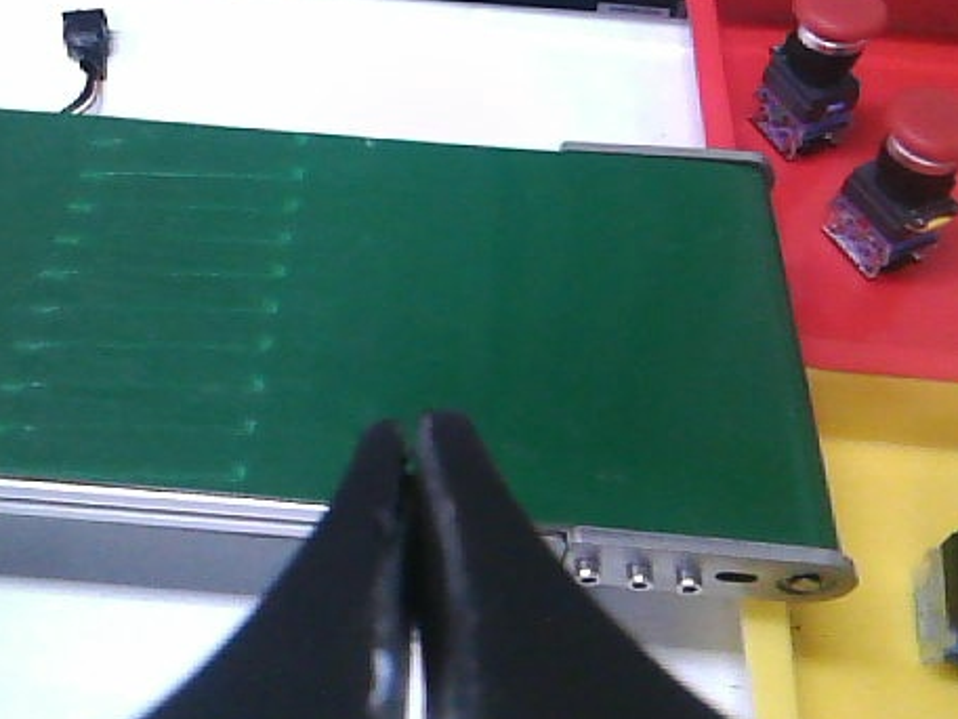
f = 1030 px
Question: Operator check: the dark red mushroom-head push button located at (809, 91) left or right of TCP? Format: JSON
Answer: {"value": "right"}

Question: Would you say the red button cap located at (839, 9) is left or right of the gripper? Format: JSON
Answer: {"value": "right"}

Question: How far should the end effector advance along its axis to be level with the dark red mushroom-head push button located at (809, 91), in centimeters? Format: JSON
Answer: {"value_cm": 34.7}

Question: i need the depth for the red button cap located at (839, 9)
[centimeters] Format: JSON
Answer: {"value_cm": 43.1}

